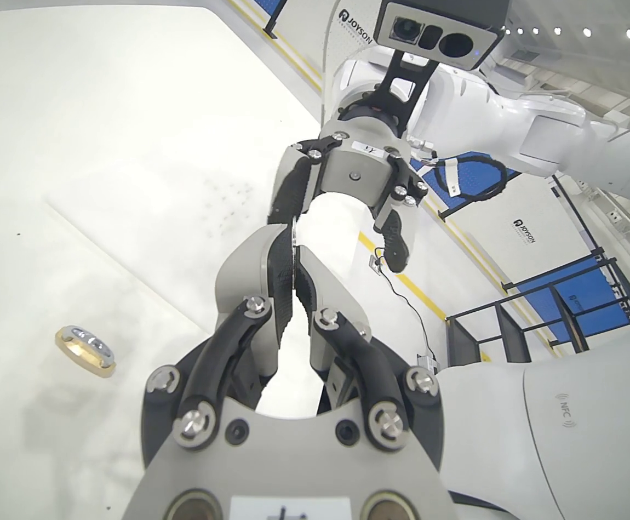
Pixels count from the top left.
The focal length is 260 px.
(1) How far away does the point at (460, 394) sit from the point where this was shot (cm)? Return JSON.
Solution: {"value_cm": 39.1}
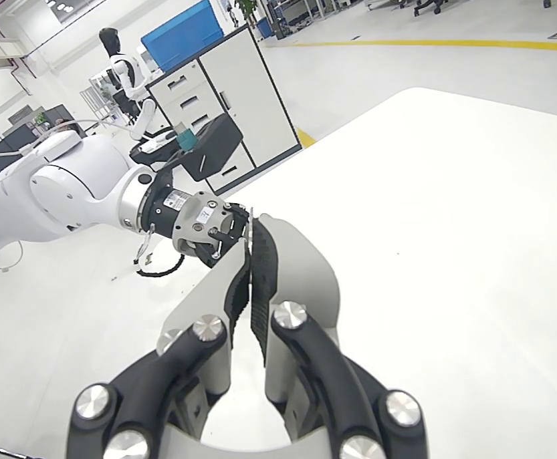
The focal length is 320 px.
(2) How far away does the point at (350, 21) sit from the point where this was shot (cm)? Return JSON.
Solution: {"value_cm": 512.4}
